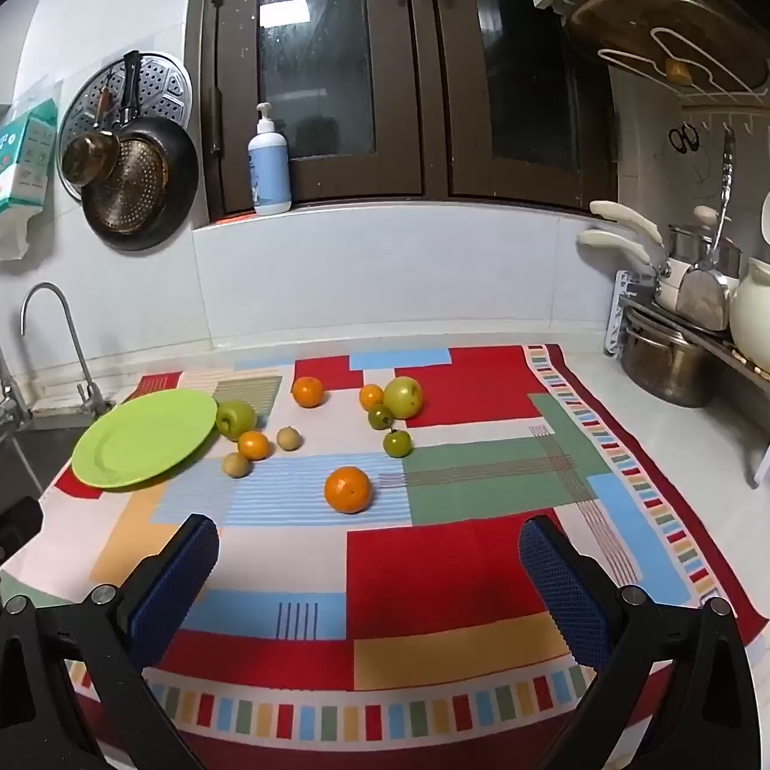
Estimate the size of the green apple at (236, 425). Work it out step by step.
Real size ≈ 4.7 cm
Opposite edges: (235, 441), (238, 400)
Size in pixels = √((238 - 235)² + (441 - 400)²) = 41 px
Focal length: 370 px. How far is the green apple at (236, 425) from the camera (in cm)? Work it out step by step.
Distance = focal length · real size / size in pixels = 370 · 4.7 / 41 = 42.4 cm
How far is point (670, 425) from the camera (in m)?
0.391
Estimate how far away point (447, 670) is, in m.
0.185
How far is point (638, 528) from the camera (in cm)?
25.9
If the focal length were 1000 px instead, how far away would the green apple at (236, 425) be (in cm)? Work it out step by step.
Distance = focal length · real size / size in pixels = 1000 · 4.7 / 41 = 114.6 cm
